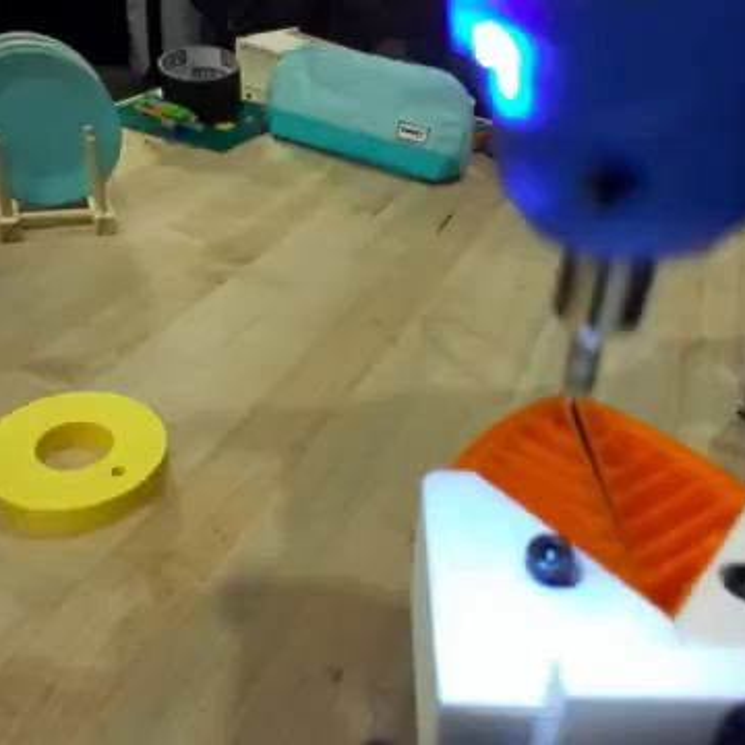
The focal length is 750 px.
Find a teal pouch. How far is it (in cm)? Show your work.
Location: (367, 106)
Edges: (272, 85), (471, 134)
Apparent size = sqrt((471 - 272)^2 + (134 - 85)^2) = 205 px
True size: about 21.9 cm
Distance from the camera = focal length * true size / apparent size = 750 * 21.9 / 205 = 80.1 cm
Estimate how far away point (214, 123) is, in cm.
80.2
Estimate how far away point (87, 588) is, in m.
0.33
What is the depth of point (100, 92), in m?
0.59
